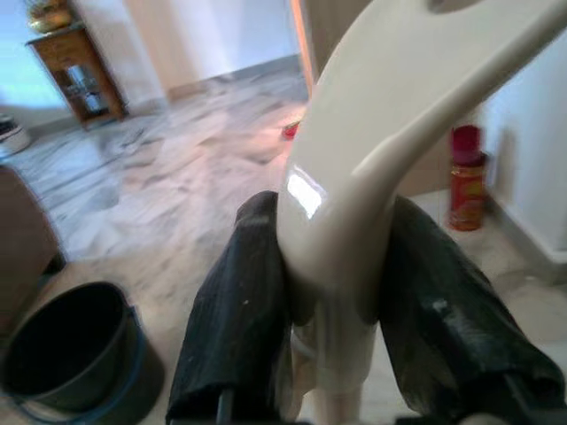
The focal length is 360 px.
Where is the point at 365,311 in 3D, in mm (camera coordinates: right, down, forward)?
(17, 22, 74)

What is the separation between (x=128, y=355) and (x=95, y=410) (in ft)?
0.428

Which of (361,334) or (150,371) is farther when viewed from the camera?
(150,371)

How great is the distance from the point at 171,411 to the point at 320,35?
3.117 feet

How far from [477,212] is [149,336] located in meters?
0.992

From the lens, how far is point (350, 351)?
0.085 m

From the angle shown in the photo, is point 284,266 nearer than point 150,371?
Yes

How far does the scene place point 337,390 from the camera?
100mm

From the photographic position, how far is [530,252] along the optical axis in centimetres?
87.4

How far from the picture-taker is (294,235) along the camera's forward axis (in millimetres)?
64

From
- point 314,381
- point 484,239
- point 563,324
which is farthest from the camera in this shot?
point 484,239

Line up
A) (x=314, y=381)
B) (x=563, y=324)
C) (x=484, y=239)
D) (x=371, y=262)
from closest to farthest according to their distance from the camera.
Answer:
(x=371, y=262) → (x=314, y=381) → (x=563, y=324) → (x=484, y=239)

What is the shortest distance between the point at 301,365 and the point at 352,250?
4.7 centimetres

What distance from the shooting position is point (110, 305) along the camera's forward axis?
88.0 cm

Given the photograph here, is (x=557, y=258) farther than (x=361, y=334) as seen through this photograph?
Yes

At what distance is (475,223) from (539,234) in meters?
0.177

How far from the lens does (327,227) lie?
0.059m

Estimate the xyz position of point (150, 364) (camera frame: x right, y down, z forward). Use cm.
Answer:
(-31.9, 37.5, 84.5)

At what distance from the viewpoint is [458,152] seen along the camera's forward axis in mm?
894

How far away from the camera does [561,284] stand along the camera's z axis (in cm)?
83.3

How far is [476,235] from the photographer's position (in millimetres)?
1002

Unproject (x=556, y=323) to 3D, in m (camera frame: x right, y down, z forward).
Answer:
(0.606, 0.259, 0.788)

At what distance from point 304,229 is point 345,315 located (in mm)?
23
